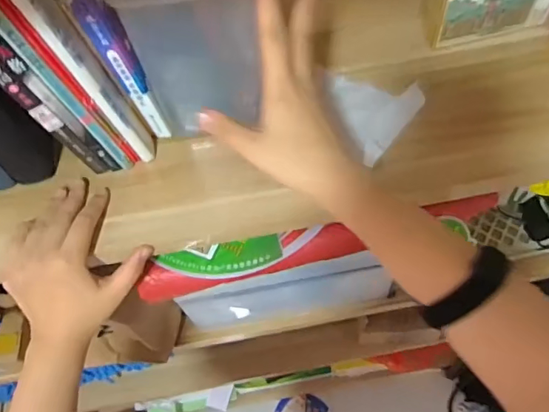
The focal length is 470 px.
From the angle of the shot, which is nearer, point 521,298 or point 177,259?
point 521,298

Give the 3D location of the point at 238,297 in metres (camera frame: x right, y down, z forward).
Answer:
(-0.054, 0.139, 0.704)

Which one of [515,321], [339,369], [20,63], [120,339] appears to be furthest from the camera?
[339,369]

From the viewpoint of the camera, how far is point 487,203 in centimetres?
49.4

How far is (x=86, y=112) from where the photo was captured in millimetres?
438

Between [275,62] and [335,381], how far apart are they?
129.6 cm

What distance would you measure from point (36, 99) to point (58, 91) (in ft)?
0.07

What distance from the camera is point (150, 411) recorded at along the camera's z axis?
137.0 cm

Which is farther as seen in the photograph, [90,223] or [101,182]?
[101,182]

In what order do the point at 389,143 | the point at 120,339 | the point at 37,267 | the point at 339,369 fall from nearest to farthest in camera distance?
the point at 37,267 → the point at 389,143 → the point at 120,339 → the point at 339,369

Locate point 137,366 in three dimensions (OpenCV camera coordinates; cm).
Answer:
(-30.9, 36.5, 106.0)

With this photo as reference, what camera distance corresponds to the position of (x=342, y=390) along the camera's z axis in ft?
4.74

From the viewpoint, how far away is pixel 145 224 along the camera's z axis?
1.620ft

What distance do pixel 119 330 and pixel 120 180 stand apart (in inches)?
10.96

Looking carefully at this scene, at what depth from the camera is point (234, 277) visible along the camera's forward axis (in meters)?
0.48

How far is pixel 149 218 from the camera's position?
1.624 feet

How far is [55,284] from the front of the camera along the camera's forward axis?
1.420 ft

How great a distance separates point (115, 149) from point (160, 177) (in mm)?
66

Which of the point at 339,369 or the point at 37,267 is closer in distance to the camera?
the point at 37,267

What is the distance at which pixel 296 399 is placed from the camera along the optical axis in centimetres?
147.3

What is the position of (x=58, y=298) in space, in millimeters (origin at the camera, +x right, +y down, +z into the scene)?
(-197, 85, 434)

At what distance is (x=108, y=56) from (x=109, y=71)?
1.7 cm

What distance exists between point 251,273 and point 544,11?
0.44m
